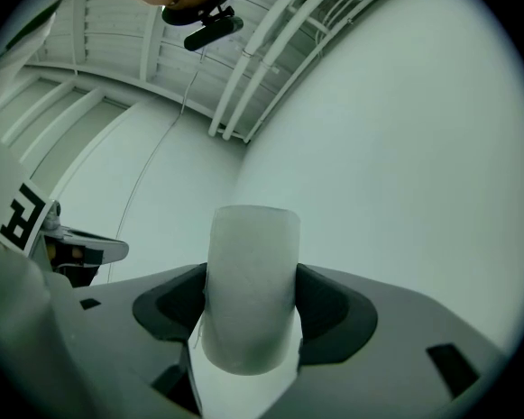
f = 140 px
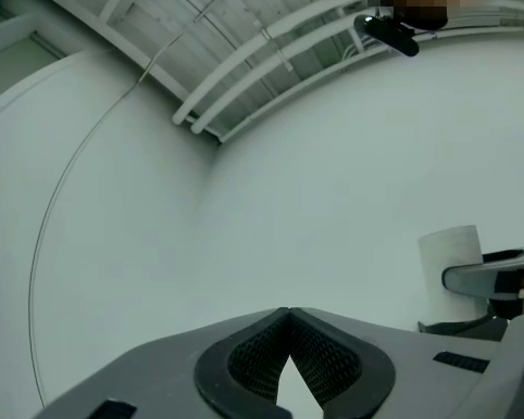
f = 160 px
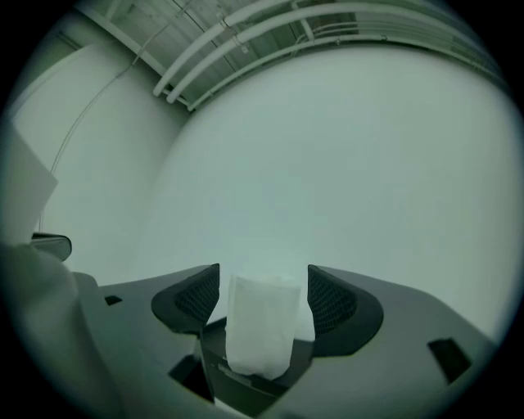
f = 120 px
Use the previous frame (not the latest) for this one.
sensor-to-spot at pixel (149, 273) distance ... 76.7 centimetres.
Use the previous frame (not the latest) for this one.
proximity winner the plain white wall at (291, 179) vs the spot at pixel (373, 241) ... The spot at pixel (373, 241).
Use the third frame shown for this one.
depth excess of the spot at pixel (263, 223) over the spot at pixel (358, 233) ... 9.0 centimetres.
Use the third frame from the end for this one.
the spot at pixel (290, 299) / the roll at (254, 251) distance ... 4.2 centimetres.
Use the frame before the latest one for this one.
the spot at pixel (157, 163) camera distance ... 106.5 centimetres.
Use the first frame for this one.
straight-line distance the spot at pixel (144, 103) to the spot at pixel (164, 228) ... 160.9 centimetres.
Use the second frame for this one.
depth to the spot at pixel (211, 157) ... 156.0 centimetres.
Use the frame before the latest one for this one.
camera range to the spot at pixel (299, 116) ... 99.3 centimetres.
